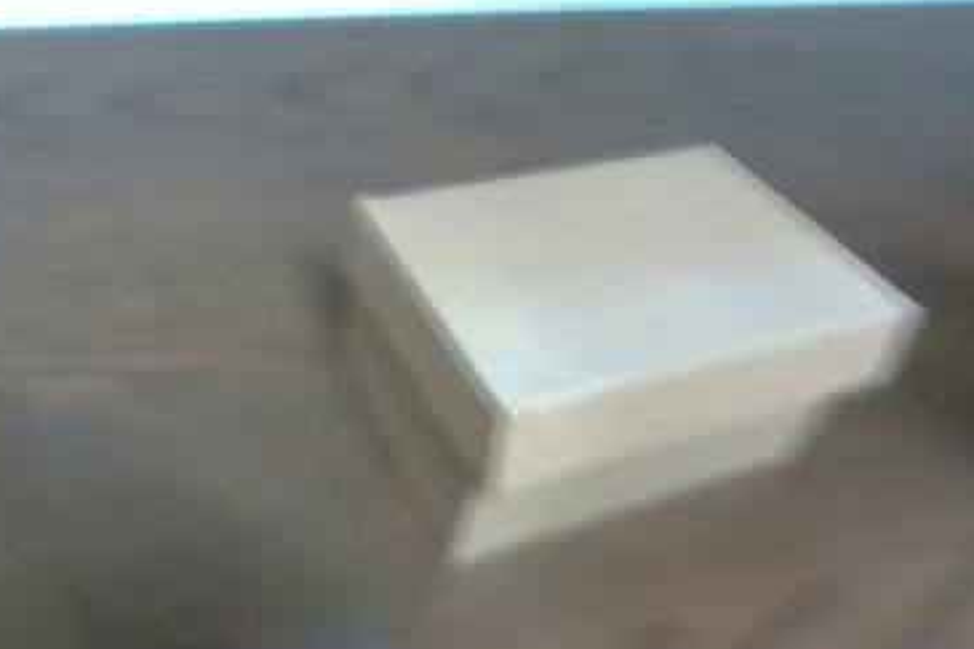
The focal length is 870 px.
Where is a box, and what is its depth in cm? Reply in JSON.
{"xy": [617, 324], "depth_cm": 32.6}
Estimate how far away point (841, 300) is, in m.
0.35
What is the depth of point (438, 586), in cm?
37.2
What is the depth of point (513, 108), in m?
0.62
